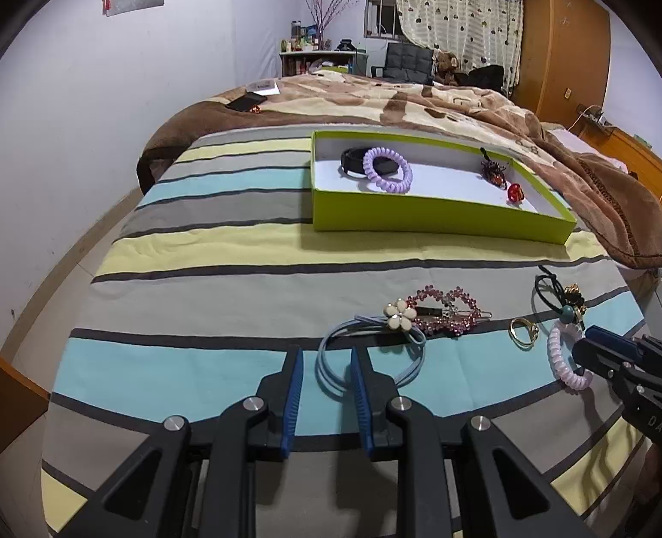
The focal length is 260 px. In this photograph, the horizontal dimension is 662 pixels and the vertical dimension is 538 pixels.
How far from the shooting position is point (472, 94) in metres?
1.034

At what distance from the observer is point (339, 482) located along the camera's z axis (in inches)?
3.26

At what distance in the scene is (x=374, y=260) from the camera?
173mm

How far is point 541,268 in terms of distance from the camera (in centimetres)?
17.1

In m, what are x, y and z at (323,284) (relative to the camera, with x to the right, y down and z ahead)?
(-0.004, 0.009, 0.158)

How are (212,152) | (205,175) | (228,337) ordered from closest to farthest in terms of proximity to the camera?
1. (228,337)
2. (205,175)
3. (212,152)

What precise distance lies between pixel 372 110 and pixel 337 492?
86.8 cm

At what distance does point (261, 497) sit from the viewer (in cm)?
7.6

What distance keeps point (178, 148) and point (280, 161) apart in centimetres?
52.4

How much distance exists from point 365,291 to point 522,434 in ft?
0.413

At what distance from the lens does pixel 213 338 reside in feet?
0.423

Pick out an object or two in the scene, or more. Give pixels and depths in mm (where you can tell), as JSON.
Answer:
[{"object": "striped bedspread", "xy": [209, 290], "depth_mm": 151}, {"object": "cream flower", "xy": [372, 355]}]

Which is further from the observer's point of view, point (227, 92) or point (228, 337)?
point (227, 92)

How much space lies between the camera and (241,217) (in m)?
0.203

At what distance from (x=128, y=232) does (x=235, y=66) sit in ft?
6.629

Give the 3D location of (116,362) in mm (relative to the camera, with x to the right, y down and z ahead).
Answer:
(-126, 53, 110)

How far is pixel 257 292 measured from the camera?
0.152m

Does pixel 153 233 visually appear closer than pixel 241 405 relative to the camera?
No
